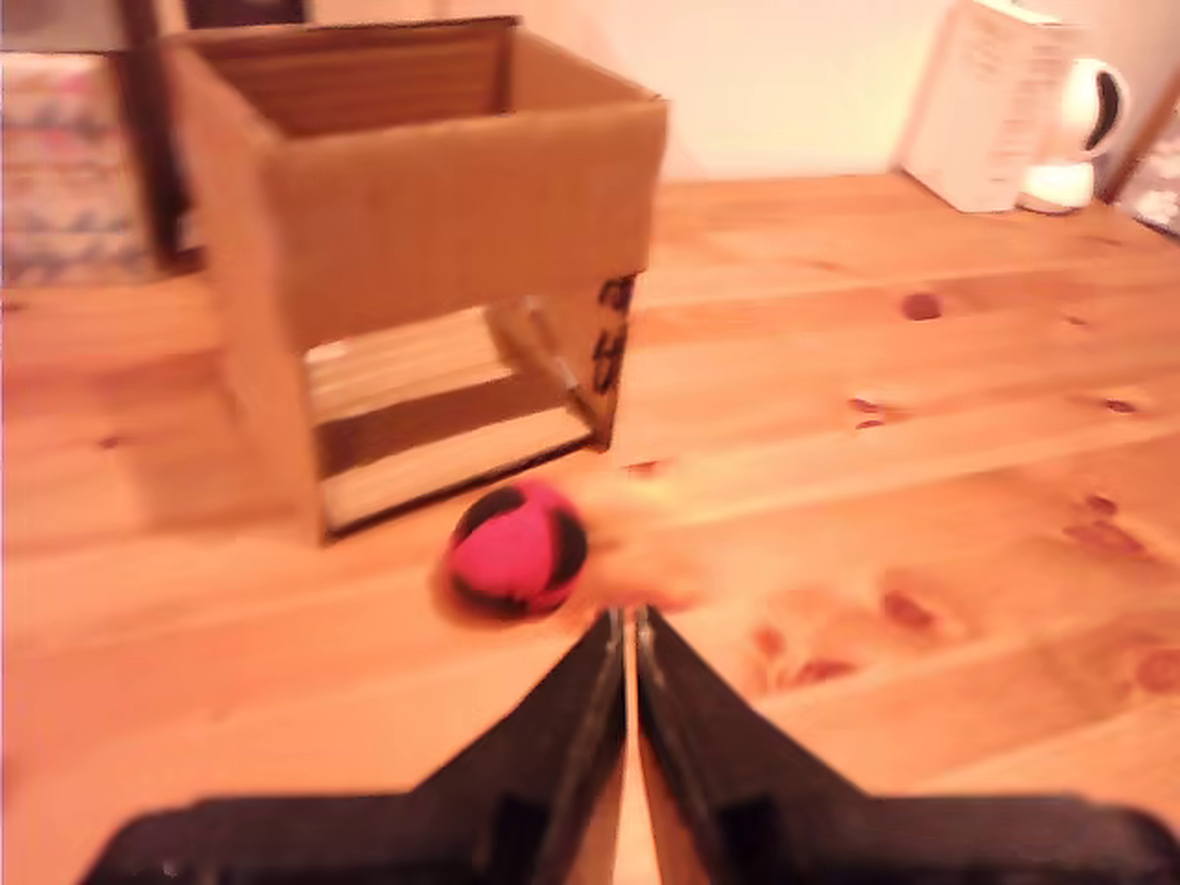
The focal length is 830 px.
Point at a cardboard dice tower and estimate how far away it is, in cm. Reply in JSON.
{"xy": [424, 194], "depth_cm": 27.9}
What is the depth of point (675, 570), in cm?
36.5
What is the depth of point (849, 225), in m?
0.66
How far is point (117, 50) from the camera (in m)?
0.43
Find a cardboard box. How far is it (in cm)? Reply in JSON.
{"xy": [989, 93], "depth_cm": 65.3}
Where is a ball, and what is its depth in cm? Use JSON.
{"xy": [519, 542], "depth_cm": 31.9}
